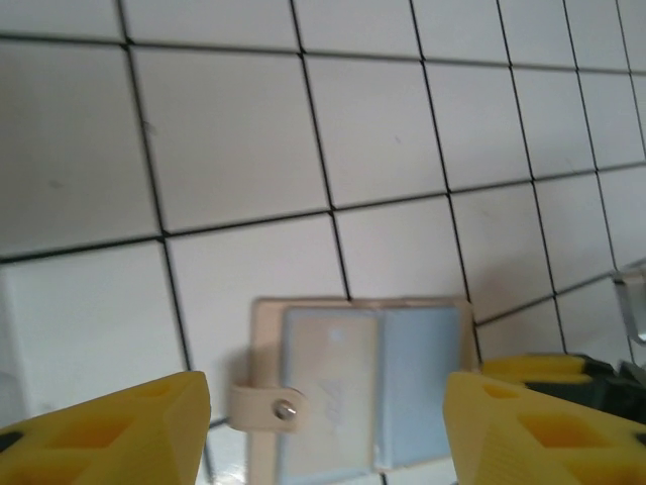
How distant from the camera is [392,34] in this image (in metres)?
0.281

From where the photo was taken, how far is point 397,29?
0.283 meters

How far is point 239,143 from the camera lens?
0.224 meters

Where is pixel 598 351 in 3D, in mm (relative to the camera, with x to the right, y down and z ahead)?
(252, 97, 360)

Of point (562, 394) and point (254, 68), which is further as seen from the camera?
point (254, 68)

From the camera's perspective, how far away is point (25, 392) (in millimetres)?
170

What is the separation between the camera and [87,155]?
0.189 metres

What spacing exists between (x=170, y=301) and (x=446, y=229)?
193 millimetres

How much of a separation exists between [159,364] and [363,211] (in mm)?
147

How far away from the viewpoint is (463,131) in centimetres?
30.5

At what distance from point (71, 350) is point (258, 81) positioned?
17.1 centimetres

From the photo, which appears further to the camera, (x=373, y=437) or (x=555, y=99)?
(x=555, y=99)

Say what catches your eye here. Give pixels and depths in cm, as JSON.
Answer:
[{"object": "holder", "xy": [373, 389], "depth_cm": 24.0}]

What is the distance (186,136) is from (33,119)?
6.7 cm

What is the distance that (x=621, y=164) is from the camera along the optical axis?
406 millimetres

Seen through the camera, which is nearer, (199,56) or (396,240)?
(199,56)

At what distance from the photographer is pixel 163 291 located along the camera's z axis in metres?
0.199

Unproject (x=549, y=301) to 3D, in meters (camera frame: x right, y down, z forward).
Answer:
(0.193, 0.048, 0.334)
